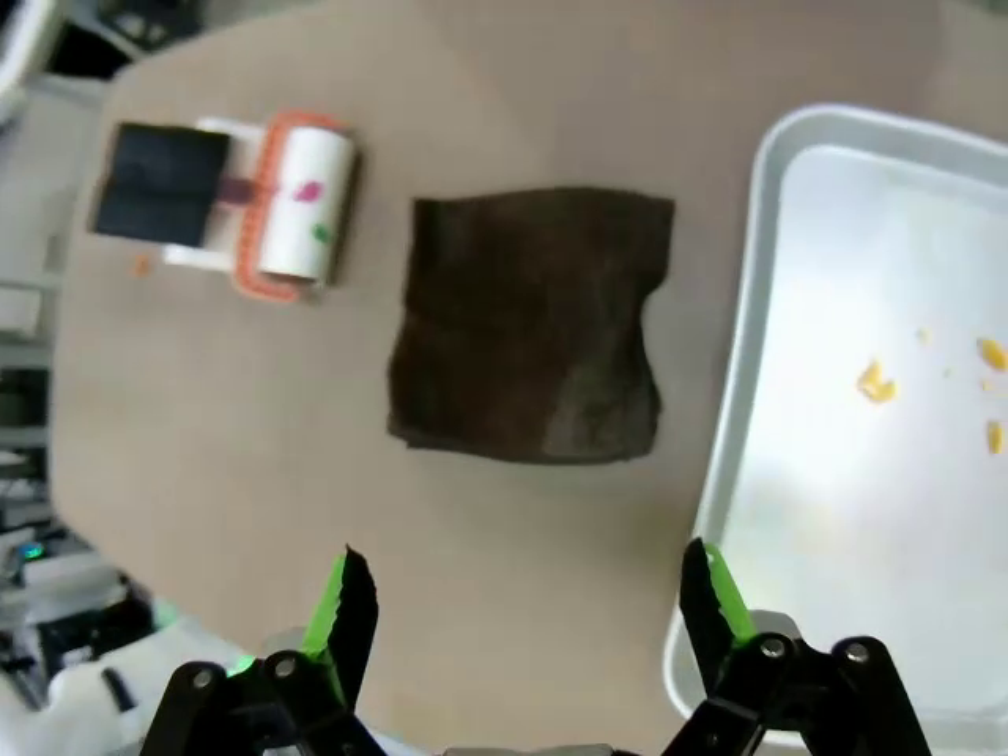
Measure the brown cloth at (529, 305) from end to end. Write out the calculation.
Physical span ≈ 16.3 cm
Opposite edges: (519, 461), (538, 191)
Apparent span = √((538 - 519)² + (461 - 191)²) = 271 px
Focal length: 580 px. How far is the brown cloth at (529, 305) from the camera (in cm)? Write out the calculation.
Distance from the camera = focal length × physical span / apparent span = 580 × 16.3 / 271 = 34.9 cm
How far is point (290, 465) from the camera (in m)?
0.42
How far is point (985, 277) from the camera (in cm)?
24.1
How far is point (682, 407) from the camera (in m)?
0.31
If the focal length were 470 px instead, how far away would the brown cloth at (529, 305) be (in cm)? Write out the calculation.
Distance from the camera = focal length × physical span / apparent span = 470 × 16.3 / 271 = 28.3 cm
